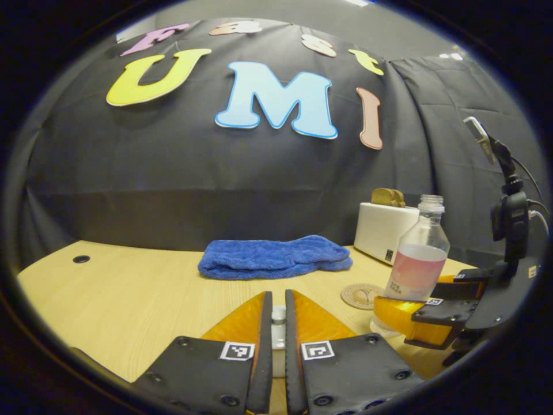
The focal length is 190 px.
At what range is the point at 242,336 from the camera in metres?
0.071

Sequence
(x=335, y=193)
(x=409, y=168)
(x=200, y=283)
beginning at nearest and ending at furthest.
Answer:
(x=200, y=283)
(x=335, y=193)
(x=409, y=168)

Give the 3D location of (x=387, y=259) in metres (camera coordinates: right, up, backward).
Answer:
(0.289, -0.152, -0.399)

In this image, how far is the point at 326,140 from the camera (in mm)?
548

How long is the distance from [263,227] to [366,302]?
14.02 inches

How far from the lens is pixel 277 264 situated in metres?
0.375

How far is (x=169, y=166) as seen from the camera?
0.426m

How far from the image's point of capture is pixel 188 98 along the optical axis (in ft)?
1.357

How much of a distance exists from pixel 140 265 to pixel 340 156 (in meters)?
0.683

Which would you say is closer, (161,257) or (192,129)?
(161,257)

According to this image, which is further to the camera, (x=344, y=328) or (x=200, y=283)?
(x=200, y=283)

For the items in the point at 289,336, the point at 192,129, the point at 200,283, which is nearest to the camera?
the point at 289,336

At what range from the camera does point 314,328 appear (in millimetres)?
78

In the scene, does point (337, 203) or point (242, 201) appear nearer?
point (242, 201)

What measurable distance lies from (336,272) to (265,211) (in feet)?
0.885

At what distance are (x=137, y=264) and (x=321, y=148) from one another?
0.637 m

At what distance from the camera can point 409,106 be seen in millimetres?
613

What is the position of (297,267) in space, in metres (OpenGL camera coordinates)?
(0.047, -0.150, -0.386)

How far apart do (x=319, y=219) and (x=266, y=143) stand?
0.309 meters

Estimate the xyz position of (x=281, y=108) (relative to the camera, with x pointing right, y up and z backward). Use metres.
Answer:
(0.017, 0.351, -0.496)

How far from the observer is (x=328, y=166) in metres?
0.558

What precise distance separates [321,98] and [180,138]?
48.6cm

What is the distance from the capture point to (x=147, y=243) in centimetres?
43.4
